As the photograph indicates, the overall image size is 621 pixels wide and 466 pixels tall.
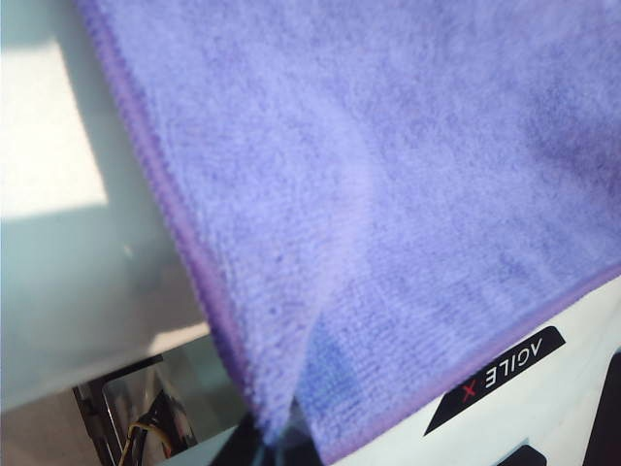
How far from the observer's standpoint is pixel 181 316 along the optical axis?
16.2cm

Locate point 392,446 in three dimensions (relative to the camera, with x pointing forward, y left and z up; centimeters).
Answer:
(26.4, -4.4, -12.7)

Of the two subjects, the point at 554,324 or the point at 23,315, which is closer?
the point at 23,315

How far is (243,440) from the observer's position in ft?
0.264

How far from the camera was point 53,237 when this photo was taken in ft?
0.431

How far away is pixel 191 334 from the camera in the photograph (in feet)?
0.547

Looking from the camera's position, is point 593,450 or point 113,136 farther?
point 593,450

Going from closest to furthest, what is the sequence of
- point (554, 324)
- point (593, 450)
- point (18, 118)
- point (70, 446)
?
point (18, 118) → point (70, 446) → point (554, 324) → point (593, 450)

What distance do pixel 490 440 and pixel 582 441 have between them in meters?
0.196

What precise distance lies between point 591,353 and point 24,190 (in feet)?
1.426

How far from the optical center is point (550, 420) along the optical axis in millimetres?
384

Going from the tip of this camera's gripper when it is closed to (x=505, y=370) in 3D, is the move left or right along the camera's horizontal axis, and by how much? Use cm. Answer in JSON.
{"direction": "right", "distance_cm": 13.9}

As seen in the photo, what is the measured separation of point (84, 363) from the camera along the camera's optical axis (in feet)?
0.487

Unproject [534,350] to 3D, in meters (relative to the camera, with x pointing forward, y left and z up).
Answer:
(0.324, -0.157, -0.085)

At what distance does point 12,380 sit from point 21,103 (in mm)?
85

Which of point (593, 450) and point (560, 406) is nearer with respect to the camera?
point (560, 406)

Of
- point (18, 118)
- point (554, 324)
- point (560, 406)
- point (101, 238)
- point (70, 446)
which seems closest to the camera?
point (18, 118)

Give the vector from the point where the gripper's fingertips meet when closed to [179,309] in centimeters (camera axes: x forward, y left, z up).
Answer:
(6.6, 4.2, 1.1)

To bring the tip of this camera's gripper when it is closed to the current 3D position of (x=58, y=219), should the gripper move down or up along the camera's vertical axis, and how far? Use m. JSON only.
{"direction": "up", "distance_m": 0.042}

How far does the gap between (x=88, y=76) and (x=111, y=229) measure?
4.6 centimetres

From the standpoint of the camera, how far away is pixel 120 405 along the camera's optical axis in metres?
0.166

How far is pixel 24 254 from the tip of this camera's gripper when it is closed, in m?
0.089

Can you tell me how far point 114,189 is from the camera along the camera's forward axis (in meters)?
0.136

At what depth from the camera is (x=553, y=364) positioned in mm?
351

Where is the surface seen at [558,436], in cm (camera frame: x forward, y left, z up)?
(40.6, -22.0, -18.6)

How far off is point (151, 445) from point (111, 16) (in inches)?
6.56

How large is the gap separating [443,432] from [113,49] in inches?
11.14
